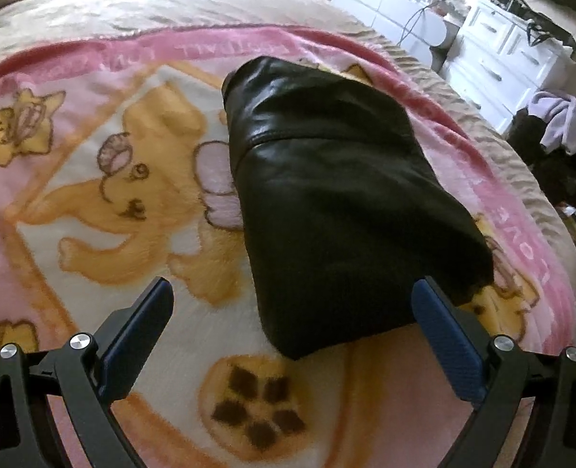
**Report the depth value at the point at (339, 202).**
207 millimetres.

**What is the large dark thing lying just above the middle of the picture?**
It is a folded piece of black fabric that looks like a garment.

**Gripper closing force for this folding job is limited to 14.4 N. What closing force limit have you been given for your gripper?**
14.4 N

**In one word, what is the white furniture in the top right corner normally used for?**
Storage

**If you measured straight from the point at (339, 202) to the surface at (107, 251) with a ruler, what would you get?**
211 millimetres.

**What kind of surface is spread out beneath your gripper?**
A colourful patterned blanket

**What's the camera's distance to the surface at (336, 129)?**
262 millimetres.

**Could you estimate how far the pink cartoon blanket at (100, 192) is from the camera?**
267 millimetres.

